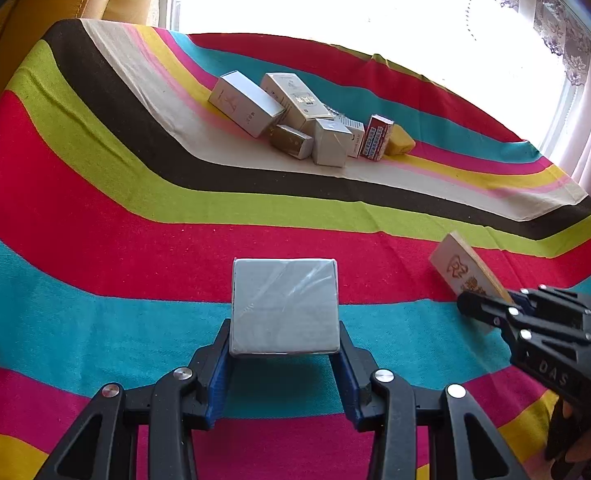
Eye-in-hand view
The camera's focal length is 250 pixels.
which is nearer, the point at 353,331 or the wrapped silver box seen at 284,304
wrapped silver box seen at 284,304
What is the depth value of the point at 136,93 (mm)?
154
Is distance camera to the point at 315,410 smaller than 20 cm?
Yes
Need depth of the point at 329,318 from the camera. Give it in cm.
9.1
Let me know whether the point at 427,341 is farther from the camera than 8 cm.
Yes
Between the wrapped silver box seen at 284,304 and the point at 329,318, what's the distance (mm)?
18
